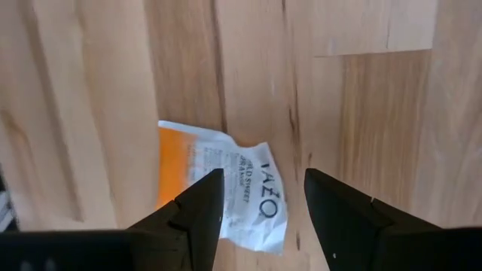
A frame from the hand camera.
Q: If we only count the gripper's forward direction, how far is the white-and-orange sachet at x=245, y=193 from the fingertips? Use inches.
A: Depth-wise, along the approach, the white-and-orange sachet at x=245, y=193 lies in front of the fingers by 1.2 in.
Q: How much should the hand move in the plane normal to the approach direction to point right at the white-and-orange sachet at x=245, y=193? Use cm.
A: In the gripper's own frame, pointing the fingers straight at the white-and-orange sachet at x=245, y=193 calls for a shift of 1.1 cm left and 2.9 cm down.
